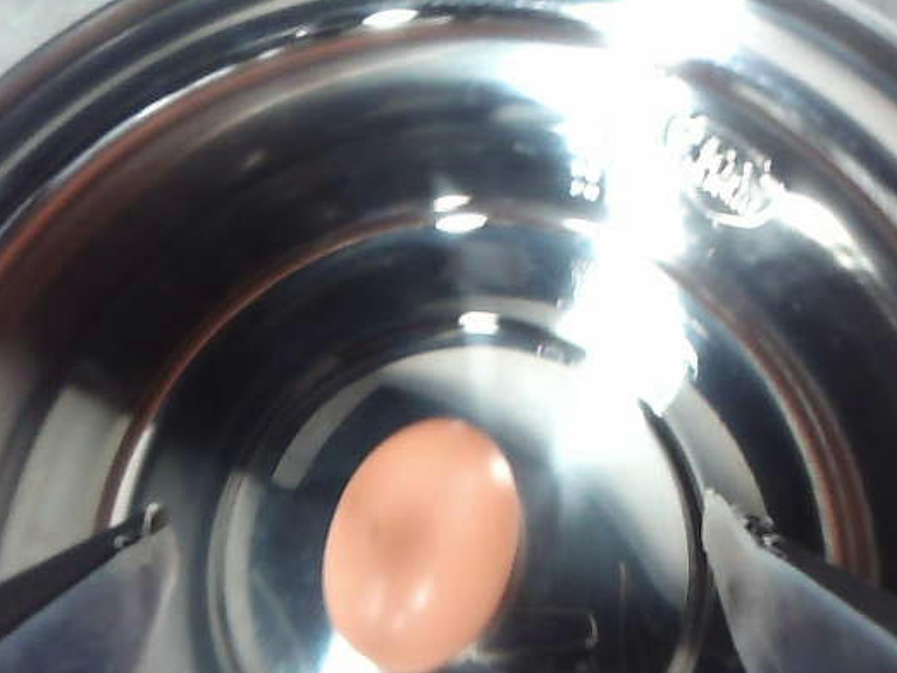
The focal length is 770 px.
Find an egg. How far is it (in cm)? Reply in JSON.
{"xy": [420, 548], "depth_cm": 17.2}
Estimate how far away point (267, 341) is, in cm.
21.5
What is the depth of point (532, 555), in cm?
19.1
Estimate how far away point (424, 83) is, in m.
0.161
